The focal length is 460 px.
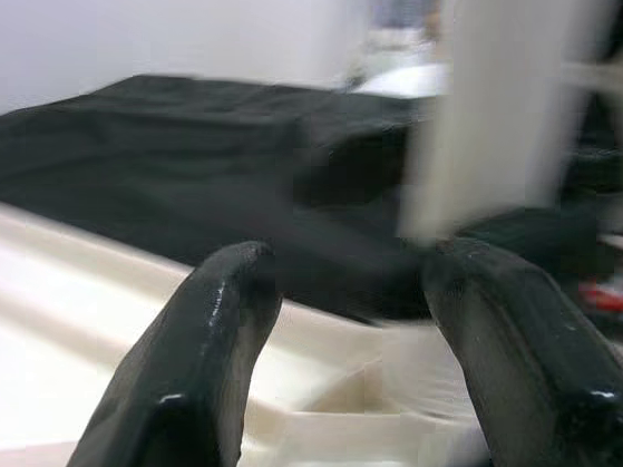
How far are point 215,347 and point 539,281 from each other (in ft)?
0.158

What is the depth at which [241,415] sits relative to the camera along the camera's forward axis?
0.071 metres

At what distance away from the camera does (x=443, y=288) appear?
8.7cm

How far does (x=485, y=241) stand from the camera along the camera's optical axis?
0.356 ft

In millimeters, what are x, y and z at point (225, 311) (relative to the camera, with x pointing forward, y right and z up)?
(67, -13, -11)

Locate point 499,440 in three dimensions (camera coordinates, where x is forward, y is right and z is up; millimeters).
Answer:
(69, 29, -32)

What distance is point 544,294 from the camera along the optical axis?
0.214 feet

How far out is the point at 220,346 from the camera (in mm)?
62

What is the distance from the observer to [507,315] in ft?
0.217

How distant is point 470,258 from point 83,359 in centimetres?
20.9

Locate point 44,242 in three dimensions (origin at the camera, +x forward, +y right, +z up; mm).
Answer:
(288, -170, -6)

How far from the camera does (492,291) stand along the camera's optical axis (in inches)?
2.76

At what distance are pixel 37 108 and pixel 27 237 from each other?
0.306 meters

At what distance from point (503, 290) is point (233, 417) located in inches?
1.74

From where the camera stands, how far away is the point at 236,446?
2.72 inches

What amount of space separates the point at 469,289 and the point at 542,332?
0.016m

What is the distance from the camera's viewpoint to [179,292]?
0.071 m
